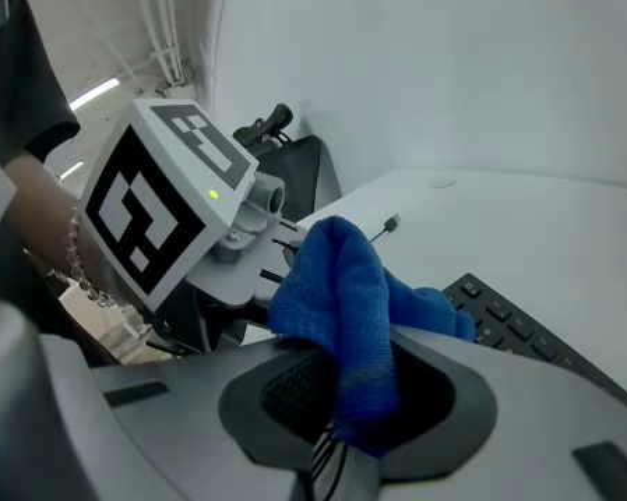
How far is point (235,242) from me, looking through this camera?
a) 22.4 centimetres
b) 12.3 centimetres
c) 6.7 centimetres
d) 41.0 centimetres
b
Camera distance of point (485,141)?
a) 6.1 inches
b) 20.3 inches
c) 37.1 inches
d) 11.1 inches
d
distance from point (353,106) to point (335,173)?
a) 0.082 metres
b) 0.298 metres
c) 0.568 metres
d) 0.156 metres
b
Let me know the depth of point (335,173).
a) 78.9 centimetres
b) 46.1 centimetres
a
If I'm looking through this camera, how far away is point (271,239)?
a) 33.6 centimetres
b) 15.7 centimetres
b
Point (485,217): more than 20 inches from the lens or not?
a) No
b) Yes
a
